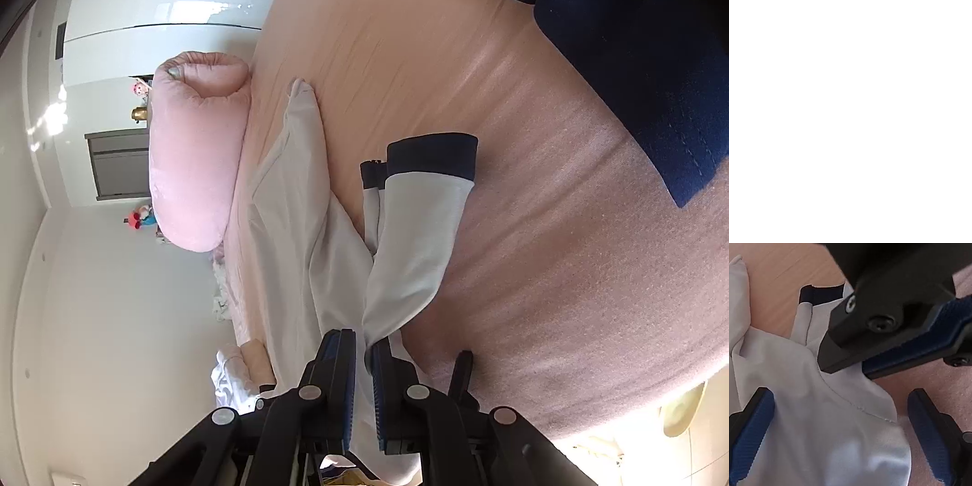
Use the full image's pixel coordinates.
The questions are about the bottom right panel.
### Could you work out the distance between the light grey garment seen at [776, 373] and the point at [904, 470]?
a) 20 centimetres b) 40 centimetres c) 10 centimetres d) 5 centimetres
c)

### Depth estimate for the light grey garment seen at [776, 373], please.
a) 14 centimetres b) 31 centimetres c) 7 centimetres
a)

### How far away from the viewer does the point at [783, 329] sit?
a) 10 centimetres b) 20 centimetres
b)

### Is it the case that the point at [762, 277] lies farther from the camera than the point at [808, 310]?
a) No b) Yes
b)

### Depth reading at the point at [904, 470]?
a) 10 centimetres b) 5 centimetres
a)

### What distance separates the point at [747, 449] from the camera?
a) 39 centimetres b) 18 centimetres c) 4 centimetres d) 8 centimetres
d)

### How far is the point at [770, 268] located from the point at [783, 329]?
a) 14 centimetres b) 7 centimetres
a)

### Depth reading at the point at [804, 368]?
a) 30 centimetres b) 21 centimetres c) 14 centimetres
c)

